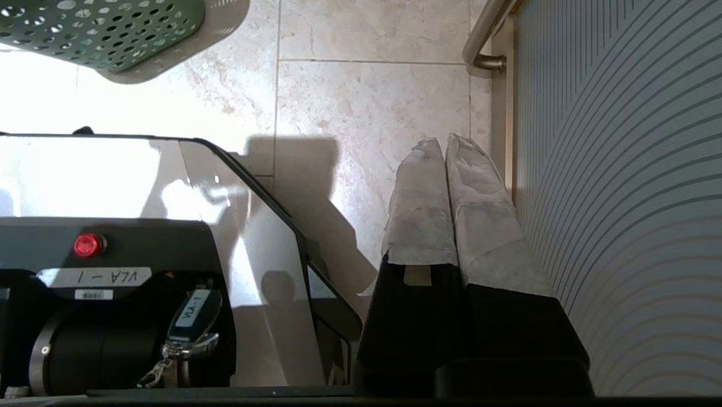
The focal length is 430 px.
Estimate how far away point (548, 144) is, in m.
0.499
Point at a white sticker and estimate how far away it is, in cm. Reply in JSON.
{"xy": [57, 277], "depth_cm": 45.9}
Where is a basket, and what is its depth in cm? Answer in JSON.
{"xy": [107, 4], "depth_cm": 52.3}
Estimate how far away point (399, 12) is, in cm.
74.4
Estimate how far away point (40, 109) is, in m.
0.708
